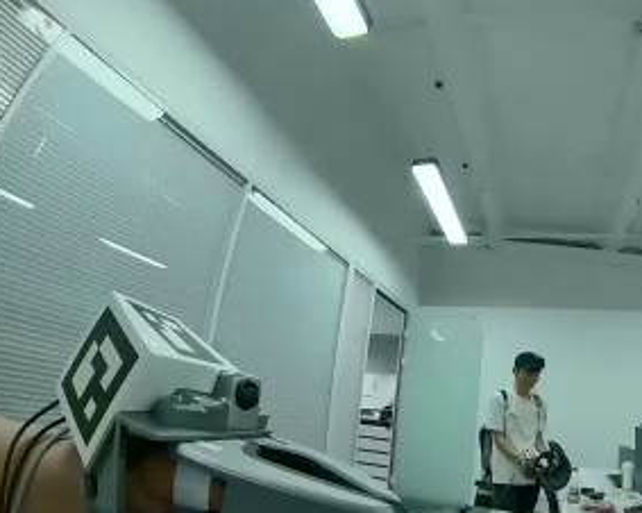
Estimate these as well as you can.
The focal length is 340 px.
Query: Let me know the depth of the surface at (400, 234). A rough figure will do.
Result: 399 centimetres.
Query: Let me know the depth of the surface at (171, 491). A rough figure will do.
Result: 15 centimetres.
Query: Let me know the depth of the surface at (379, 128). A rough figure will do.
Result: 345 centimetres.
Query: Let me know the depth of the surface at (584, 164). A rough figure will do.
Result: 262 centimetres.
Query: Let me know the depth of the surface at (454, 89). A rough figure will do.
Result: 248 centimetres.
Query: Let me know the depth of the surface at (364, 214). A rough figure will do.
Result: 332 centimetres.
